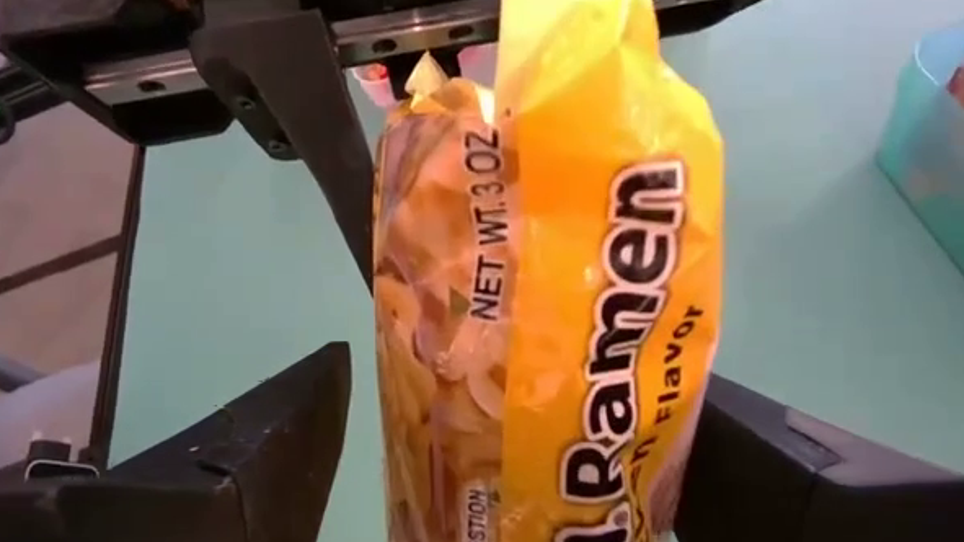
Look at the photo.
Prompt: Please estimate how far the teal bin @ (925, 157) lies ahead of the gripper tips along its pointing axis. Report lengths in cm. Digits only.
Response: 15.8

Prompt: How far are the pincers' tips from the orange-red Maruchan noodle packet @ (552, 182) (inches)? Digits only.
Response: 2.2

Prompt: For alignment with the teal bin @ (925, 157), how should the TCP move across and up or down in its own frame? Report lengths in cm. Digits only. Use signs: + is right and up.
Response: (21.4, 2.4)

